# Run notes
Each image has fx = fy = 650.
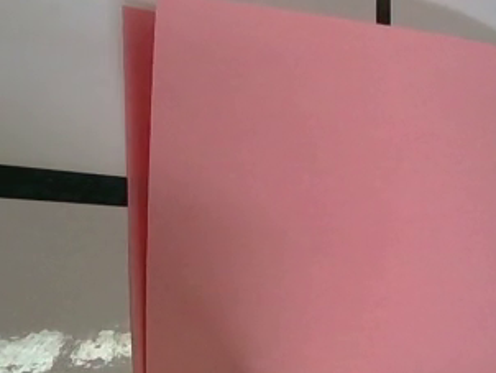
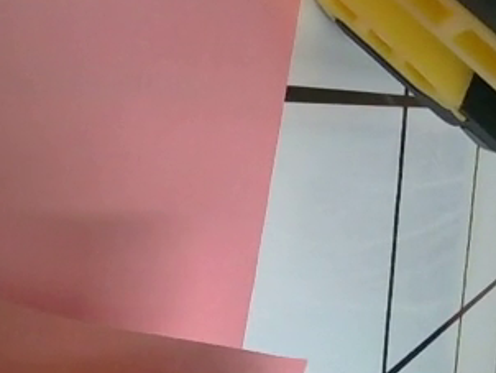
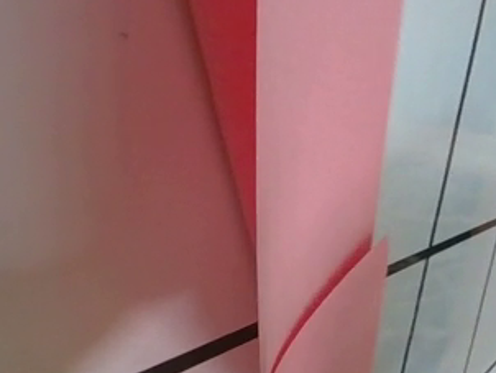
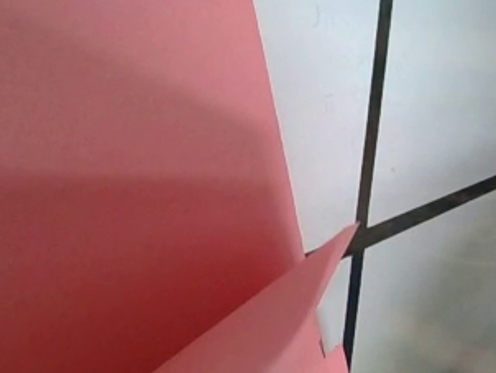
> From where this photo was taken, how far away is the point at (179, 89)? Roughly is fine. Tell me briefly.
Roughly 3 inches from the viewpoint.
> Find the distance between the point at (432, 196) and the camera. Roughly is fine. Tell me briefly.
5 inches, roughly.
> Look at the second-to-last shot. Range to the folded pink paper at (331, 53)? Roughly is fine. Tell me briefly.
Maybe 5 inches.
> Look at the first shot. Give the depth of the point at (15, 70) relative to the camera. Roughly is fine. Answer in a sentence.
It's about 3 inches away.
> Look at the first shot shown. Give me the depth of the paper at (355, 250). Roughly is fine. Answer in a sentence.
The depth is 4 inches.
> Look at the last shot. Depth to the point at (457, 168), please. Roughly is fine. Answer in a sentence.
The camera is 6 inches from the point at (457, 168).
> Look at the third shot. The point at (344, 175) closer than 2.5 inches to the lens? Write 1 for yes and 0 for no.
0
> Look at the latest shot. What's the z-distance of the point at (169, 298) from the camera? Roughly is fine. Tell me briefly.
About 3 inches.
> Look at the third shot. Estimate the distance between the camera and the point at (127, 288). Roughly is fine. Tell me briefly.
Roughly 4 inches from the viewpoint.
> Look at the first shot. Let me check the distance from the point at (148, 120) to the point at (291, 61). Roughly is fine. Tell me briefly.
Best guess: 1 inch.
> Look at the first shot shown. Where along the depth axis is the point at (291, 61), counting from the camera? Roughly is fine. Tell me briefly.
Depth: 4 inches.
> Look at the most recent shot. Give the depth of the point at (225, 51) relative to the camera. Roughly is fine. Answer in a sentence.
That's 3 inches.
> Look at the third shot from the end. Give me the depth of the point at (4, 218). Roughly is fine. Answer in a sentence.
That's 4 inches.
